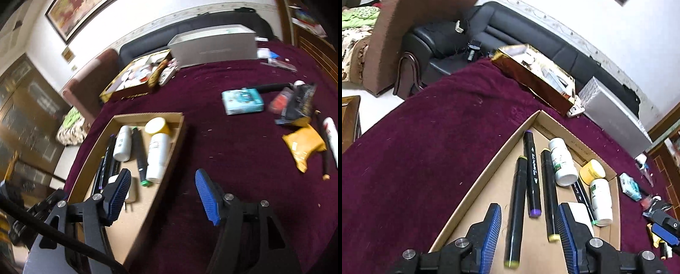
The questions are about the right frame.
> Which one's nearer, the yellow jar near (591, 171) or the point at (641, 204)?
the yellow jar near (591, 171)
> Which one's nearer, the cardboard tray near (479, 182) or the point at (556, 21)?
the cardboard tray near (479, 182)
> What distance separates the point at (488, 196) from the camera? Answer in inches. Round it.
7 in
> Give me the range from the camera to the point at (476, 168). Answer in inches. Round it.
8 in
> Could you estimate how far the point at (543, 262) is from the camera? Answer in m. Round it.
0.16 m
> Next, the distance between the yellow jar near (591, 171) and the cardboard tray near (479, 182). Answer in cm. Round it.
21 cm
